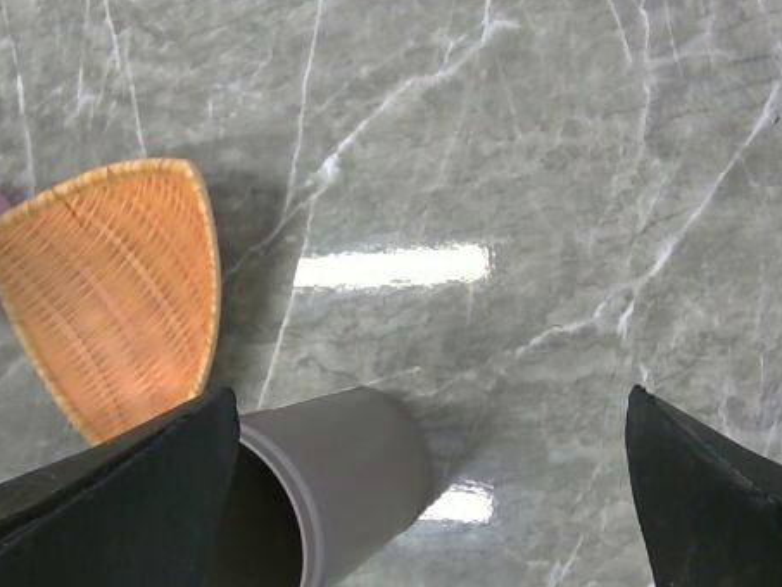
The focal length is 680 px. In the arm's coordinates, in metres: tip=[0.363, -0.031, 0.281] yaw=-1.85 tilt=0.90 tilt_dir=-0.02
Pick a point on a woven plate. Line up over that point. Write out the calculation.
Woven plate: at (102, 265)
Where the gripper would land: (588, 346)
Error right in the image ≈ -0.356 m
Error up in the image ≈ 0.055 m
Image right, in the arm's axes = (cos(yaw), sin(yaw)) = (cos(-1.85), sin(-1.85)) = (-0.276, -0.961)
Image up, in the arm's axes = (-sin(yaw), cos(yaw)) = (0.961, -0.276)
Move = error right × image right + error up × image up = -0.356 × (-0.276, -0.961) + 0.055 × (0.961, -0.276) = (0.151, 0.327) m
Target = tip + move = (0.363, -0.031) + (0.151, 0.327) = (0.514, 0.296) m
Length of the move = √(0.151² + 0.327²) = 0.360 m
Lined up before moving (within 0.02 m)? 0.360 ≥ 0.02, so no
